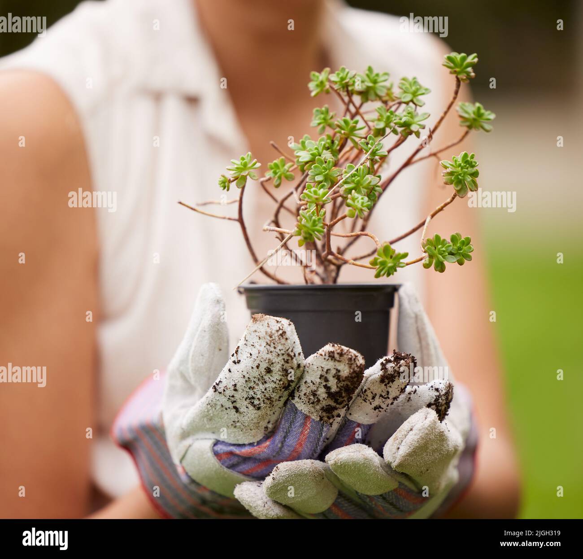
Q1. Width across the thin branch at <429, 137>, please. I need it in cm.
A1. 0.4

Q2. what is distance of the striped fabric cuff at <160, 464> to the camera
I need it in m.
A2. 0.635

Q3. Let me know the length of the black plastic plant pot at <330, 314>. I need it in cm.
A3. 9.7

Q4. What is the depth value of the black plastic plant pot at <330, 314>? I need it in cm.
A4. 57.4

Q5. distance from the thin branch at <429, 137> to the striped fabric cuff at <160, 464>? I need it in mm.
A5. 288

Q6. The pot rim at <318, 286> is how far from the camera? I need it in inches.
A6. 22.2

